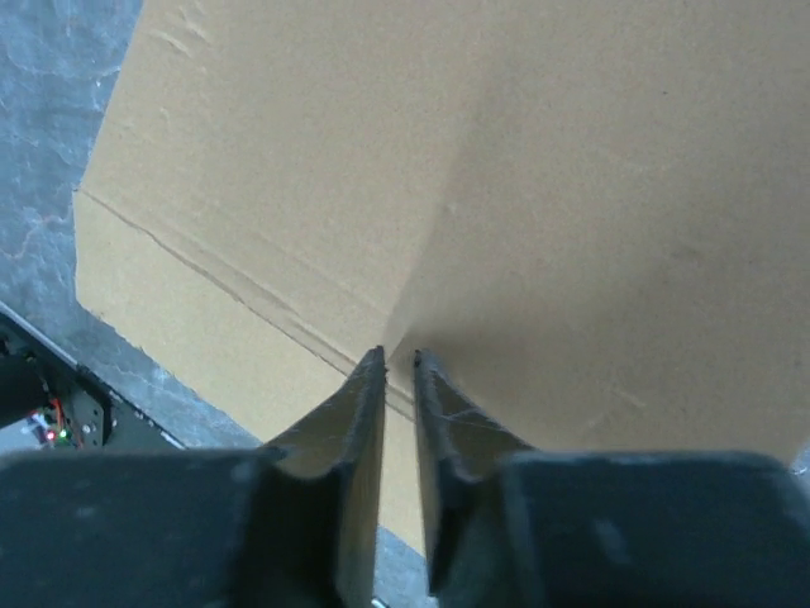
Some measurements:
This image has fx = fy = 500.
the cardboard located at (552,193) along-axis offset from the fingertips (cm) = 2.8
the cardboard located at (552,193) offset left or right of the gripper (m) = right: 0.042
